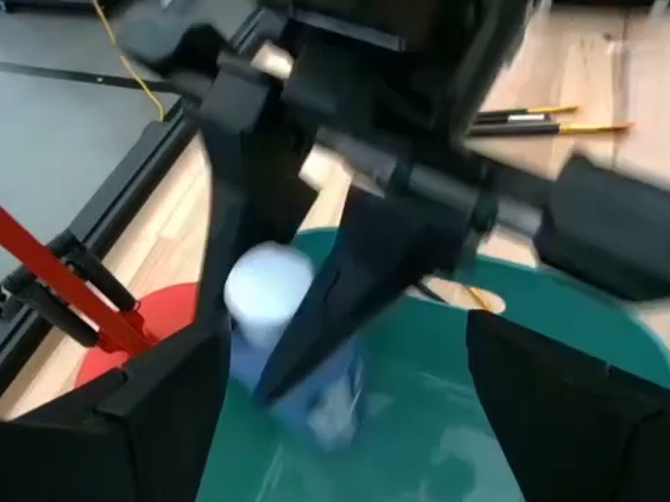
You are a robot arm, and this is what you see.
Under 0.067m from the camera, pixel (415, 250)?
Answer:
No
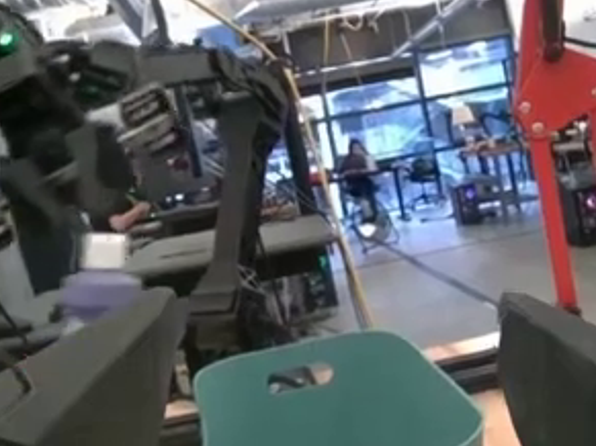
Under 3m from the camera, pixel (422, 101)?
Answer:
No
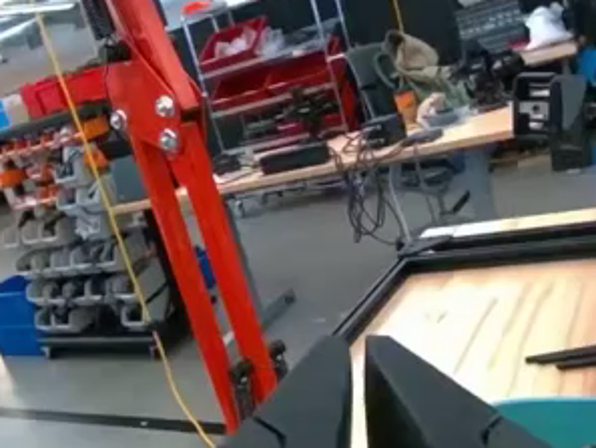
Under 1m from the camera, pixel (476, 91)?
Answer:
No
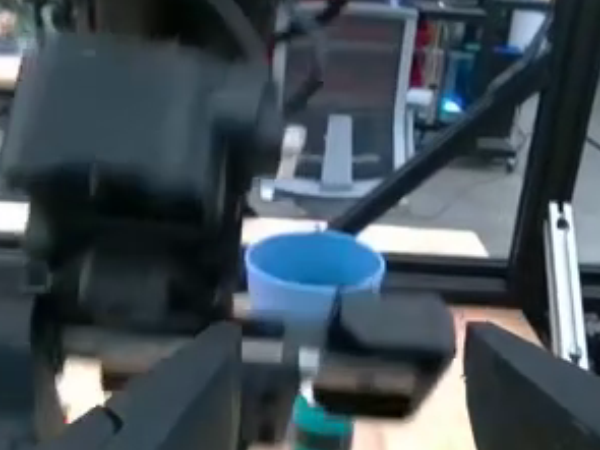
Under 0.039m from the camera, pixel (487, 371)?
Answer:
No
